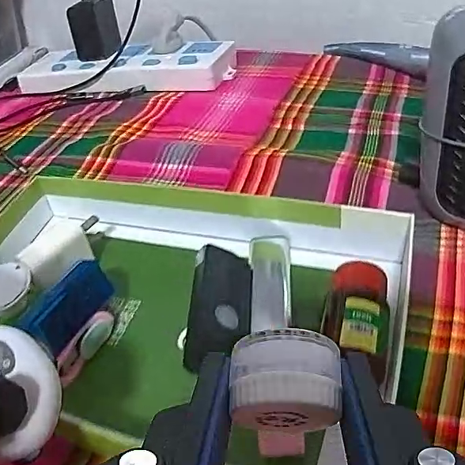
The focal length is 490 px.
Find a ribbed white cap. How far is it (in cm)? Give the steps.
Pixel: (283, 376)
Endpoints: (230, 380), (341, 380)
Span in pixels = 341 - 230 = 111 px
True span: about 2.5 cm
Depth = focal length * true span / span in pixels = 490 * 2.5 / 111 = 11.0 cm
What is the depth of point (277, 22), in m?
0.593
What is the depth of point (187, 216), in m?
0.280
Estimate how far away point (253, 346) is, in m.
0.110
